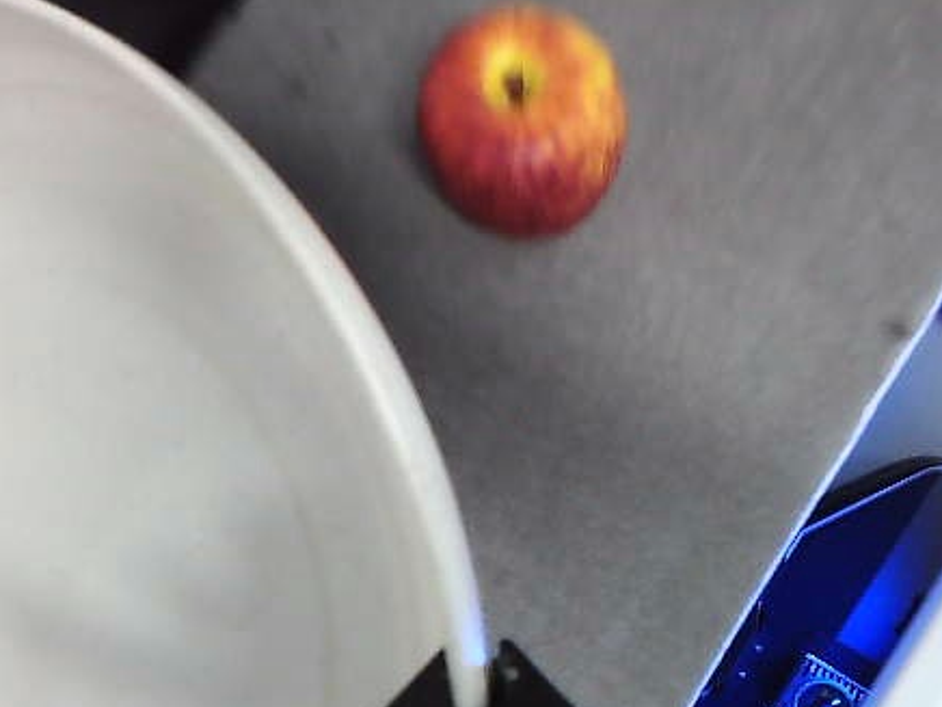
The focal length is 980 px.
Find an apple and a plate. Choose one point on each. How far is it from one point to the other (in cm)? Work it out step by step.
Apple: at (521, 107), depth ≈ 33.5 cm
Plate: at (124, 545), depth ≈ 18.1 cm
Offset in the image plane ≈ 16.0 cm
Depth offset = 33.5 − 18.1 = 15.4 cm
Straight-line distance = √(offset in the image plane² + depth offset²) = √(16.0² + 15.4²) = 22.2 cm
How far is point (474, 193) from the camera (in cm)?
35.2
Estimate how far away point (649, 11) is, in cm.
37.4
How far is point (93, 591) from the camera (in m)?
0.187
